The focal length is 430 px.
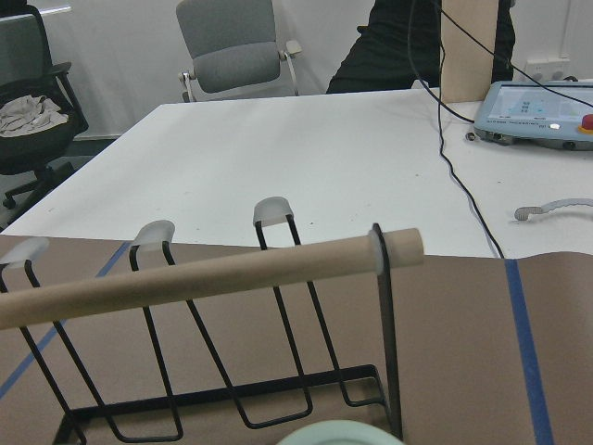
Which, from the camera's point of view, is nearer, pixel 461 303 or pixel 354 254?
pixel 354 254

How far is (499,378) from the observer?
0.292 metres

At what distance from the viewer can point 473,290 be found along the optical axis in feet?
1.169

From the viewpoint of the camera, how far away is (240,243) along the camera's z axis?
63.0cm

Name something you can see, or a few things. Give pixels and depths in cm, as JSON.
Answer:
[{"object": "wooden dowel", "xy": [204, 277], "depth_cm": 15.7}]

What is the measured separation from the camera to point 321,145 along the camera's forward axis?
2.782 feet

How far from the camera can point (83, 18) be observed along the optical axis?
7.737 ft

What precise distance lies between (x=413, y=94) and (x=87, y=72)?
2278mm

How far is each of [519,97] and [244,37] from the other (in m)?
1.552

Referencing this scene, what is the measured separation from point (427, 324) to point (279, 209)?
17.9cm

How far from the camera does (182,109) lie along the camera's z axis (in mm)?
1143

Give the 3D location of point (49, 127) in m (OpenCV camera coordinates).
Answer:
(-1.252, -0.494, 2.176)

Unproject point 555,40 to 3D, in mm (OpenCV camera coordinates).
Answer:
(1161, -830, 1925)

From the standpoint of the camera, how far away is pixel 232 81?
6.936 feet

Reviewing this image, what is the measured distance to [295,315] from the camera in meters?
0.364

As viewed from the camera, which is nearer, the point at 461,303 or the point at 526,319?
the point at 526,319

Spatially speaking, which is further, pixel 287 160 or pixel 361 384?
pixel 287 160

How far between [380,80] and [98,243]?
2.946 feet
